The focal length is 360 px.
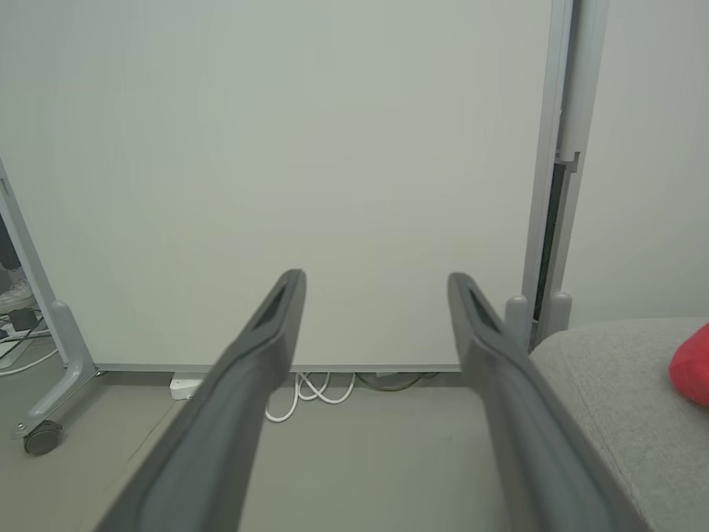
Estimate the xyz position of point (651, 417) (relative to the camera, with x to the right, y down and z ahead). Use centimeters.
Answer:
(23.4, 12.1, 26.4)

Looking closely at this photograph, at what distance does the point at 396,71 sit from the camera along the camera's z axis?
531 millimetres

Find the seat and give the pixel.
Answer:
[649, 442]

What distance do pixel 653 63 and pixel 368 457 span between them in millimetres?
783

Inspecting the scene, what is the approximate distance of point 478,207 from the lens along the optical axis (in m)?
0.600

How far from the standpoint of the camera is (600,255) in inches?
24.11

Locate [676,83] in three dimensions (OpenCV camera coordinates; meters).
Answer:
(0.480, -0.273, 0.487)

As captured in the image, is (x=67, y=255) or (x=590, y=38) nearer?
(x=590, y=38)

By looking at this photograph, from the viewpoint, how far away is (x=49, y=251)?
0.736 m

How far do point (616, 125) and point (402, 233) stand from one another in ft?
1.238

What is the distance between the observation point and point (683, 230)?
22.56 inches

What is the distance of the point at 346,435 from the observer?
70.0 cm

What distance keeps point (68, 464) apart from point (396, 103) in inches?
34.65

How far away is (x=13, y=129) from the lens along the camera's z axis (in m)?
0.641

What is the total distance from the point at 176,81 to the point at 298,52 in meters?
0.201

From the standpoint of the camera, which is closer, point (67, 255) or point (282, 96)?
point (282, 96)

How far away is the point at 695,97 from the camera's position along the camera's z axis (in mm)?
489
